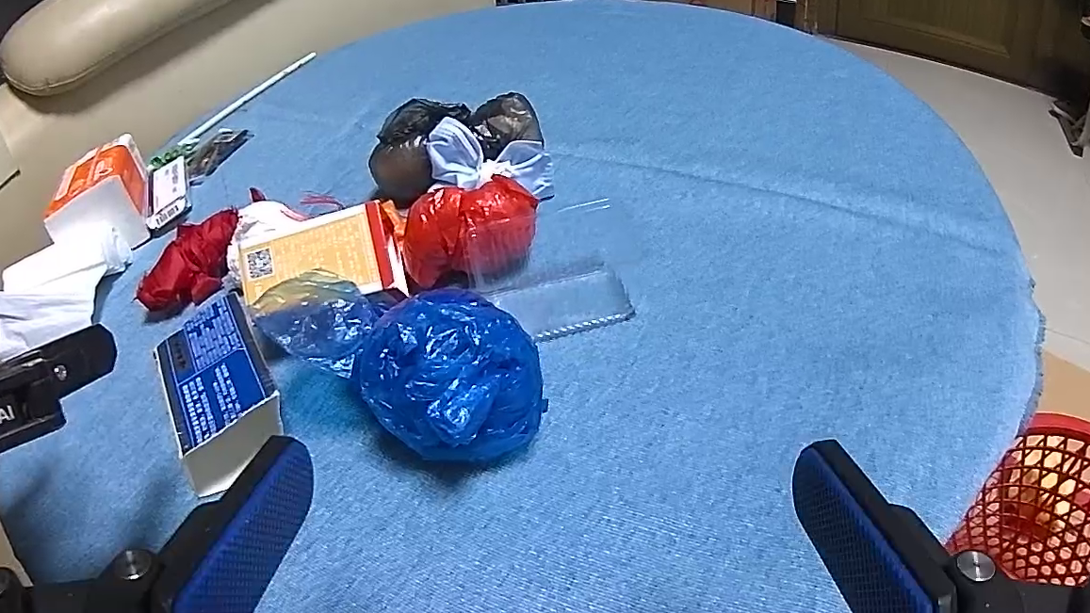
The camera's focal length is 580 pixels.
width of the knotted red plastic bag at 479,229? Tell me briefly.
Around 1.8 inches across.

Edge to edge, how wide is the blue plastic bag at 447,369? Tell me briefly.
Around 2.9 inches, I'd say.

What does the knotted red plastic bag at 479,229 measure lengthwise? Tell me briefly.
I'd guess 2.7 inches.

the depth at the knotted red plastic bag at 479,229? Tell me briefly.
Estimated at 11.4 inches.

